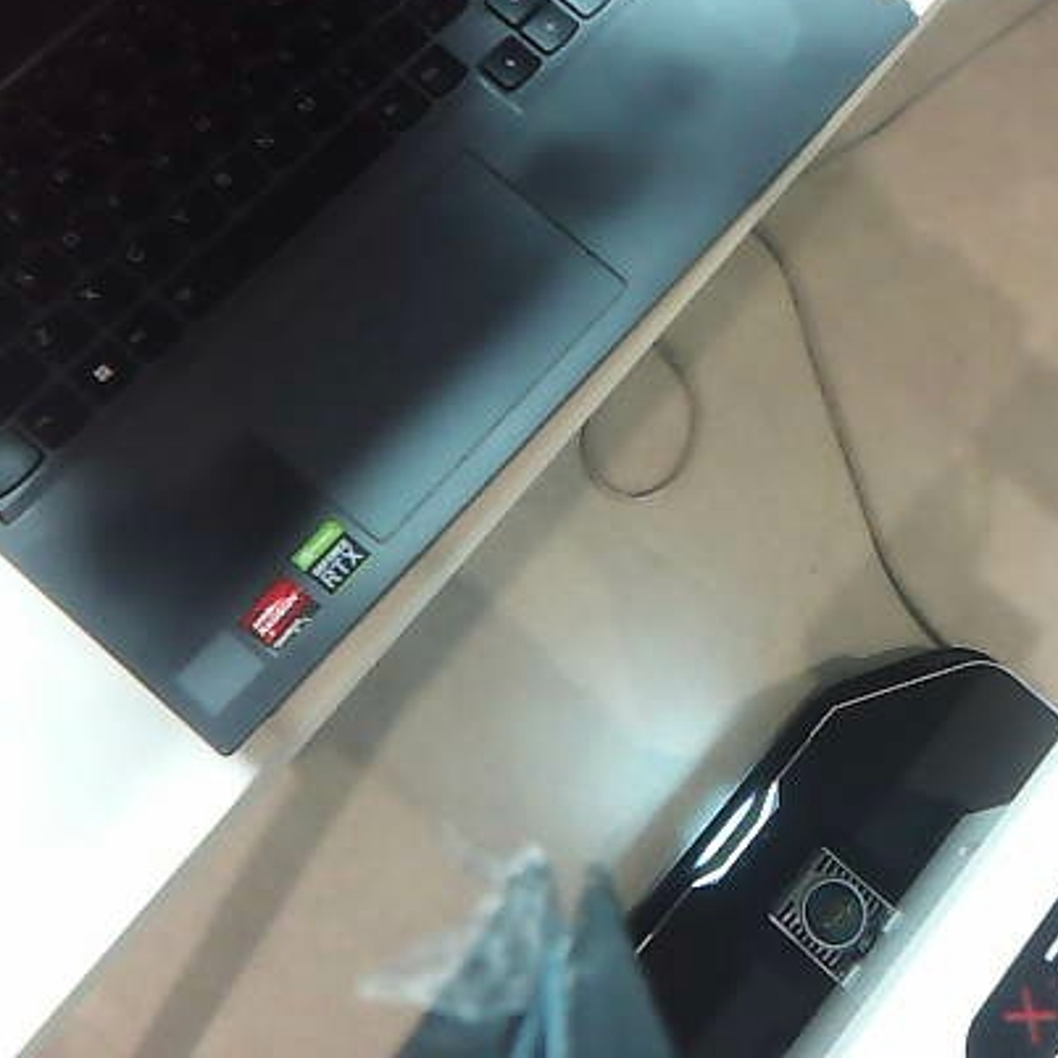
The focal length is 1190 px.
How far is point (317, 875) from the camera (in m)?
1.060
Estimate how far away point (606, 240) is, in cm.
41.5
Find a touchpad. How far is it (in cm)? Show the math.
Pixel: (451, 301)
Edge pixels: (289, 463), (530, 206)
Size in pixels = √((530 − 289)² + (463 − 206)²) = 352 px
Physical size ≈ 11.9 cm
Depth = focal length × physical size / size in pixels = 1190 × 11.9 / 352 = 40.2 cm
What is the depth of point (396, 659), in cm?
111.7
